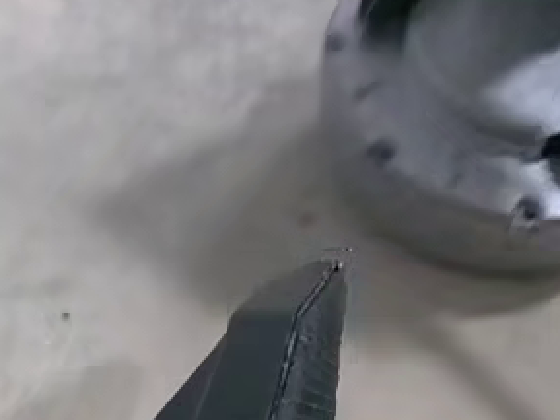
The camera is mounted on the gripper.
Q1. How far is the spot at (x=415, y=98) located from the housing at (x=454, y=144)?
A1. 0.6 inches

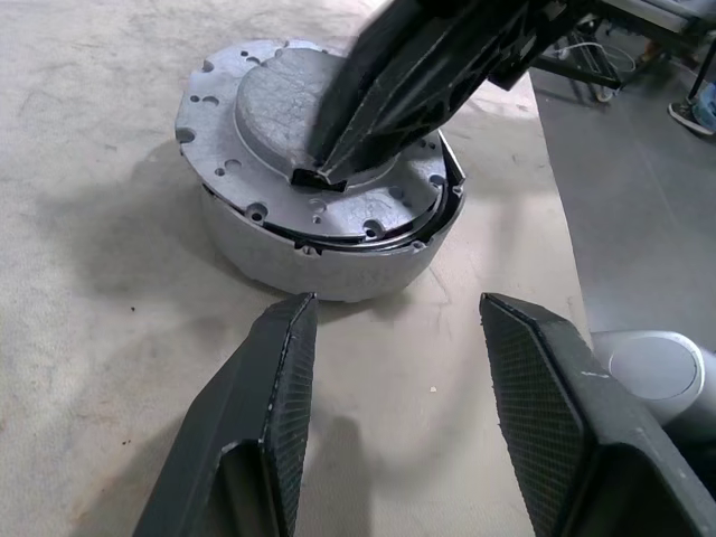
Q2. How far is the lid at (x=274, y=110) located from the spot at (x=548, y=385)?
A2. 4.3 inches

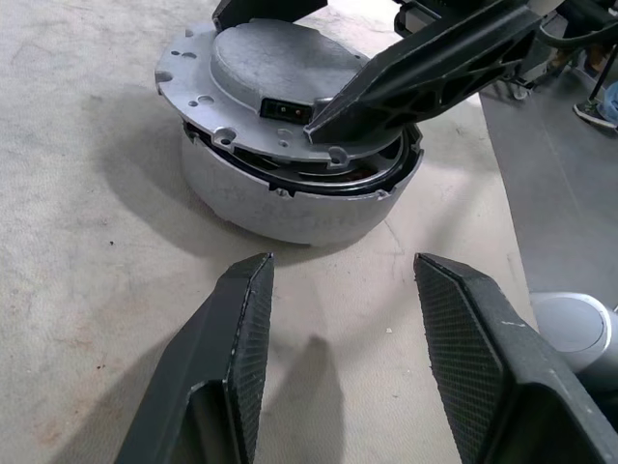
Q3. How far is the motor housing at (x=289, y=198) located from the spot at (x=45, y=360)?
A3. 3.0 inches

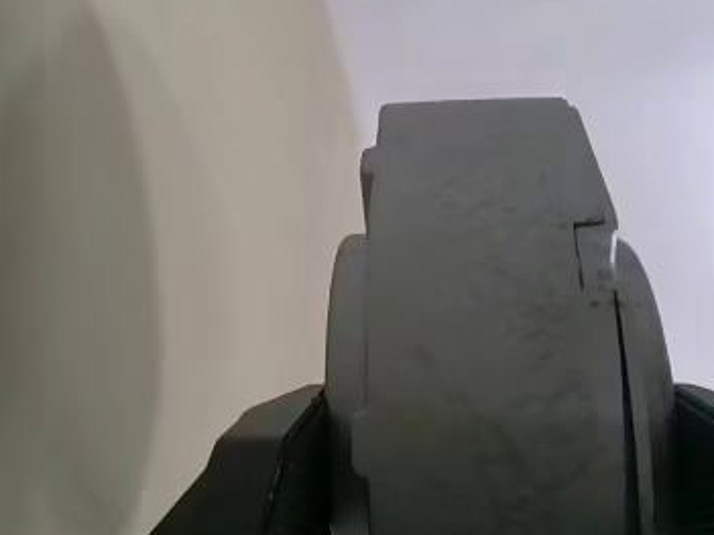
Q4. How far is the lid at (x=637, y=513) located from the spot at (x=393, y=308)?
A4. 1.4 inches

